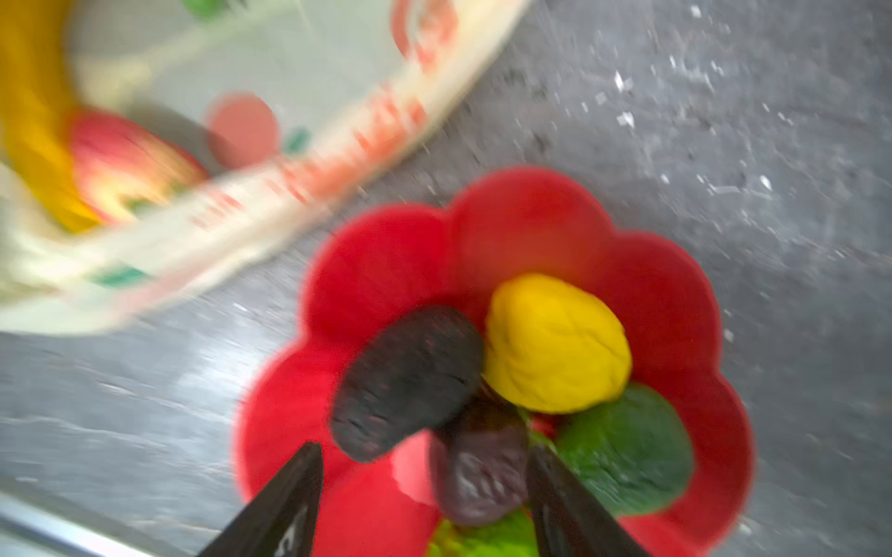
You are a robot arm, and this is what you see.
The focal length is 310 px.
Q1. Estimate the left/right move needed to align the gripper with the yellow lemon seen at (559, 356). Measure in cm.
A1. My estimate is 6.2 cm right.

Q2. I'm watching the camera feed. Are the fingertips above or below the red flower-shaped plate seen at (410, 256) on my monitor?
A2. In the photo, the fingertips are below the red flower-shaped plate seen at (410, 256).

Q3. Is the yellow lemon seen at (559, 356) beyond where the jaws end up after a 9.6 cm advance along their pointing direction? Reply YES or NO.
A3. NO

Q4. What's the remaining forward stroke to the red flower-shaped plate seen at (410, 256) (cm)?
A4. 9.0 cm more.

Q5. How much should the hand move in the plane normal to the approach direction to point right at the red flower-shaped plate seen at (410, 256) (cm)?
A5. Move 0.7 cm left and 2.4 cm up.

